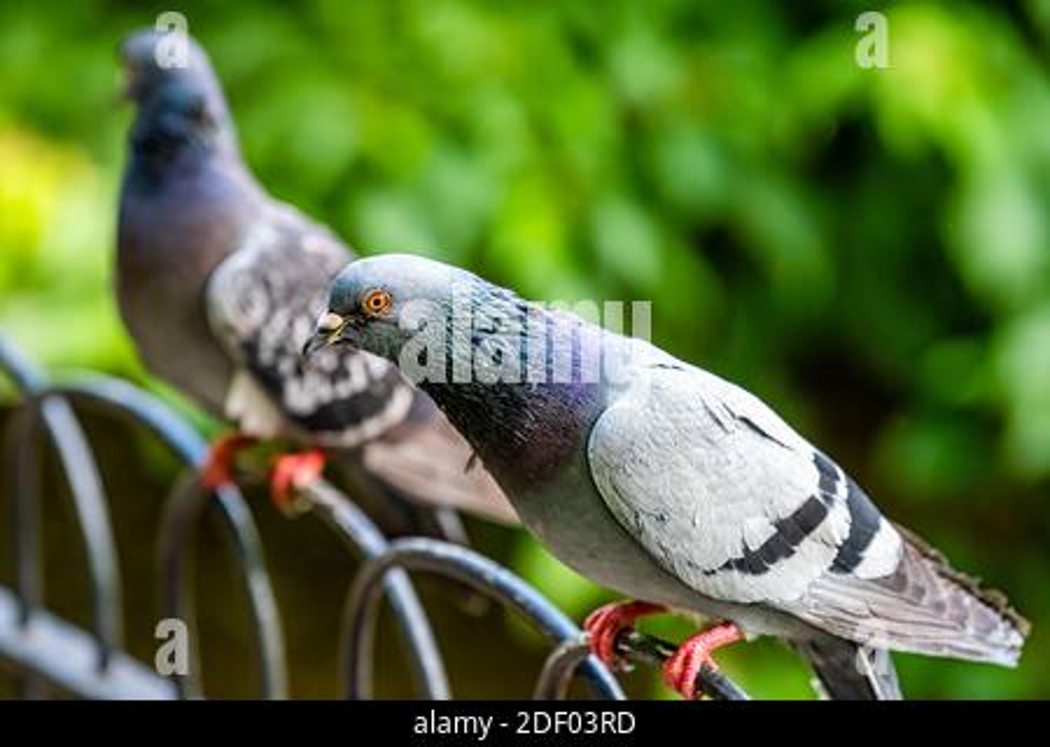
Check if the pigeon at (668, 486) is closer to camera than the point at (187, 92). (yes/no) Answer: yes
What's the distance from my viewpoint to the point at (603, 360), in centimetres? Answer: 108.8
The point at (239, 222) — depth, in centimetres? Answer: 153.3
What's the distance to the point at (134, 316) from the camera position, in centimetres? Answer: 157.4
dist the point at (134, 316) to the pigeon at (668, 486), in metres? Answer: 0.544
